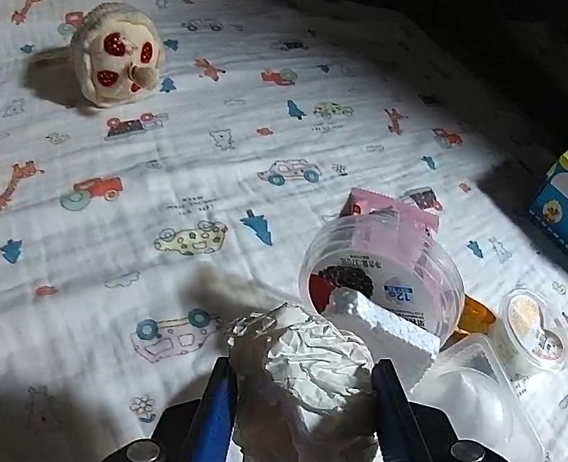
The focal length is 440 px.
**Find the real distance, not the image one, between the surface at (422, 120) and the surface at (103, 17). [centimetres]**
35.6 centimetres

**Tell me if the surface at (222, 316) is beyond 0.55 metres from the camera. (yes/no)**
No

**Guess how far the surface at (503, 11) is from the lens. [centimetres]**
61.4 centimetres

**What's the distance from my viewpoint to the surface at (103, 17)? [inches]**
12.0 inches

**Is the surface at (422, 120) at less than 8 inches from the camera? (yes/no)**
No

